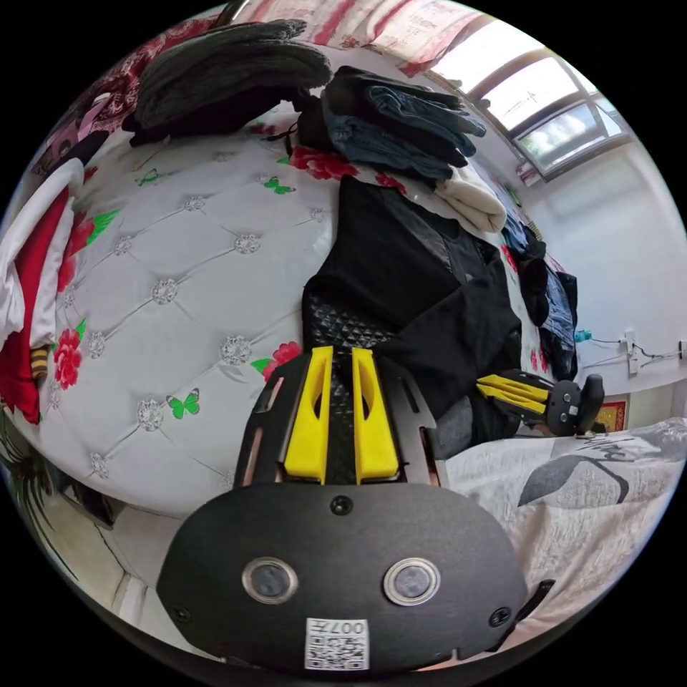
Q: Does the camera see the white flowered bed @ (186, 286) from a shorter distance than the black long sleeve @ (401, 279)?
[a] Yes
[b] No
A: a
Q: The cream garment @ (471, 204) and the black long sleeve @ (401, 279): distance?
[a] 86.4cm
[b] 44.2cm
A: b
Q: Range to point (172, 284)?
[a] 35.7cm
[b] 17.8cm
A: b
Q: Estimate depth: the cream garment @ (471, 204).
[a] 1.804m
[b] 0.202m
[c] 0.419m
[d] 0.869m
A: c
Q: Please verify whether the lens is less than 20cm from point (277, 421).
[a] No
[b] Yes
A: b
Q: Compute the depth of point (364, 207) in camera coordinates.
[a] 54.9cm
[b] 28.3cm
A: b
